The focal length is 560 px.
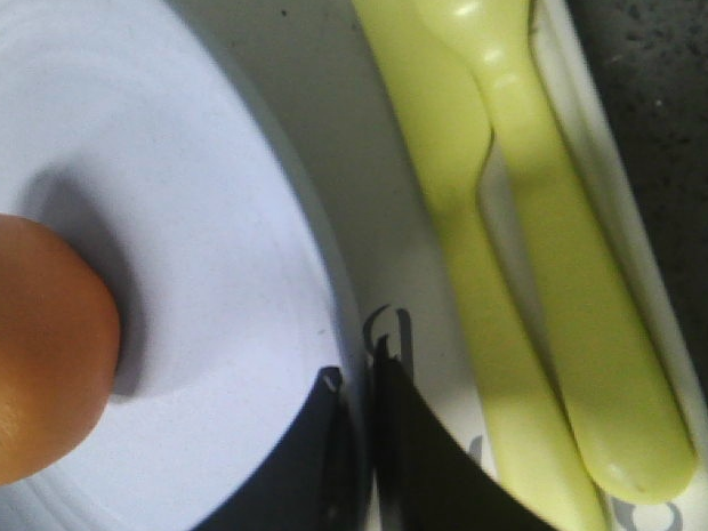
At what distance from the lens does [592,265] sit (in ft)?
0.400

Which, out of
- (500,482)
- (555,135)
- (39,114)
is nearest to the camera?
(555,135)

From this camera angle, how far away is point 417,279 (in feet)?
0.494

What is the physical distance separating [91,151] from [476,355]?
0.119m

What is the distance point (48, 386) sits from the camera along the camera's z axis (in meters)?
0.145

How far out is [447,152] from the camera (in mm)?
136

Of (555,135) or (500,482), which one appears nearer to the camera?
(555,135)

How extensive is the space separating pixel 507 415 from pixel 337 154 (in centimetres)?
8.2

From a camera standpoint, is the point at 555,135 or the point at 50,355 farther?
the point at 50,355

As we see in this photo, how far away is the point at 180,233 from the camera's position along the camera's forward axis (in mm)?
151

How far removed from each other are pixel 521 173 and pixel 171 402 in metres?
0.117

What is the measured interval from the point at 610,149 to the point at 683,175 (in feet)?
0.057

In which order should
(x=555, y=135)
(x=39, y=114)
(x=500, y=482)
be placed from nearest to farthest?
1. (x=555, y=135)
2. (x=500, y=482)
3. (x=39, y=114)

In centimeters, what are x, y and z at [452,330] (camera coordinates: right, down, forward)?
(2.6, 1.7, 14.7)

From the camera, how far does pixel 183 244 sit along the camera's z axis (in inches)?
5.97

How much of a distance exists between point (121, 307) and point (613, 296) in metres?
0.134

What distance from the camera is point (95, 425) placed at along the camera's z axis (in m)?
0.167

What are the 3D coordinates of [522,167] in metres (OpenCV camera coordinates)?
(0.038, -0.022, 0.127)

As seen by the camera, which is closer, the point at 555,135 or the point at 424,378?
the point at 555,135

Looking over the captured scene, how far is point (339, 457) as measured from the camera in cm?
8.2

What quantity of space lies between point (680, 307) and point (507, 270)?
1.43 inches

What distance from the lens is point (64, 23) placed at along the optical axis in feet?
0.478

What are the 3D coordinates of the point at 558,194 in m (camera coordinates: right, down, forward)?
(0.045, -0.016, 0.124)
